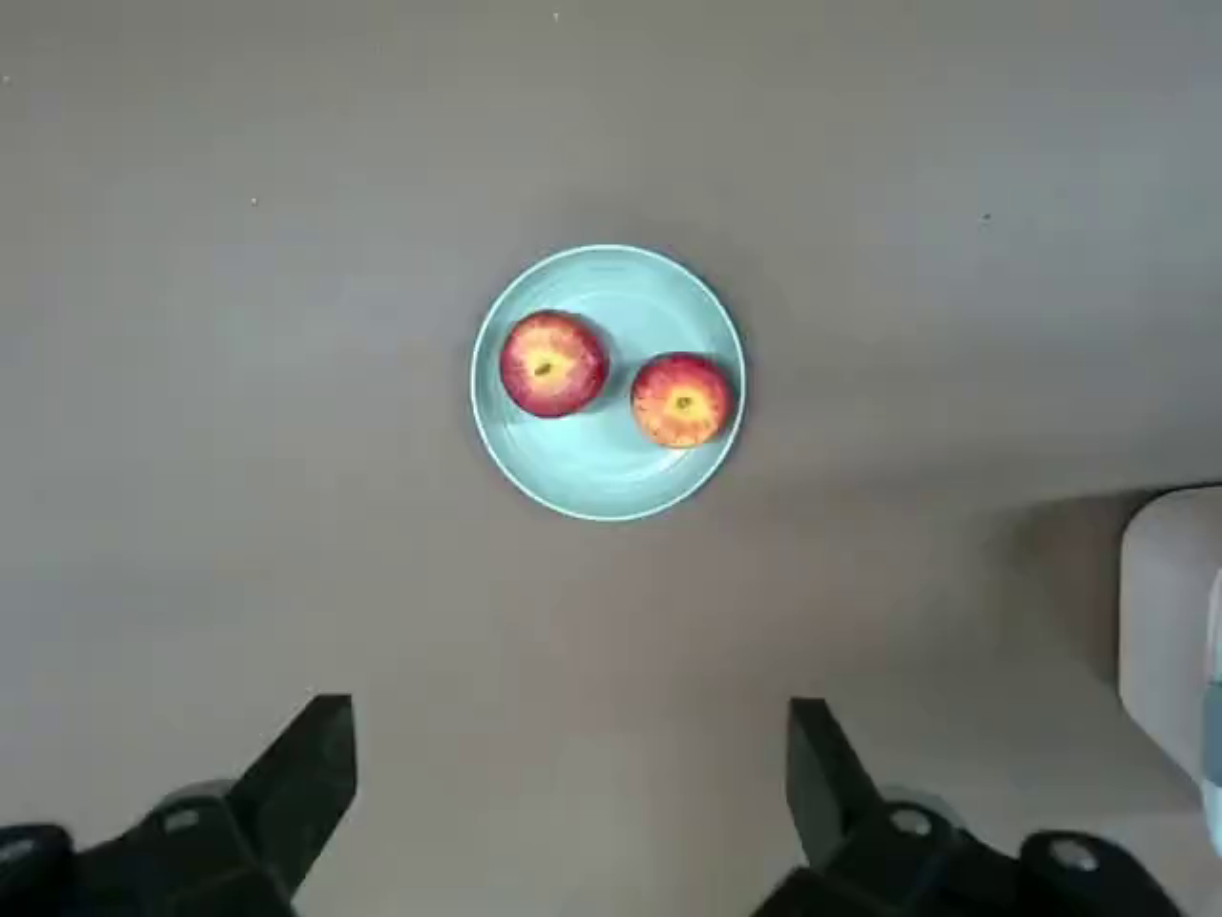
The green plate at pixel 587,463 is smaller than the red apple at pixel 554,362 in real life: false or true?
False
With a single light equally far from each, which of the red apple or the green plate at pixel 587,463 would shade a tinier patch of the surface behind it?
The red apple
